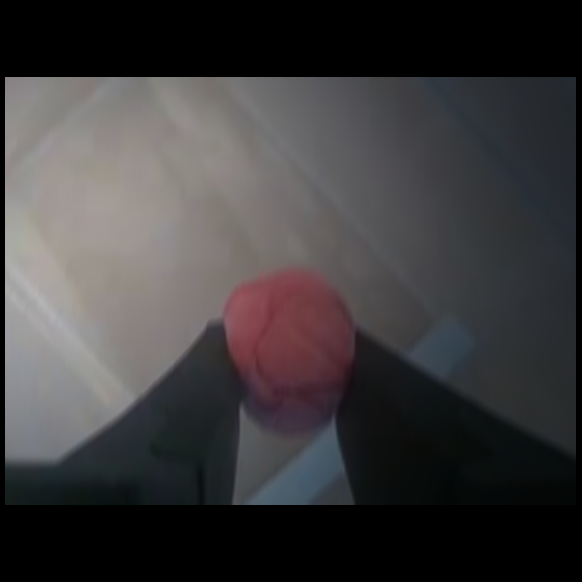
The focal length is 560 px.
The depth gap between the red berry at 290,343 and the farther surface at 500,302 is 6 cm.
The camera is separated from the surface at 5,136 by 13 cm.
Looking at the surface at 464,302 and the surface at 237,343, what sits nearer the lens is the surface at 237,343.
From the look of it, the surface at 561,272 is 15 cm from the camera.
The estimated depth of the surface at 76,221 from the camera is 14 cm.
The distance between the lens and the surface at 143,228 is 14 cm.
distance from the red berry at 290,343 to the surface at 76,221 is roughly 7 cm
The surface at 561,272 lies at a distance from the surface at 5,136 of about 15 cm.
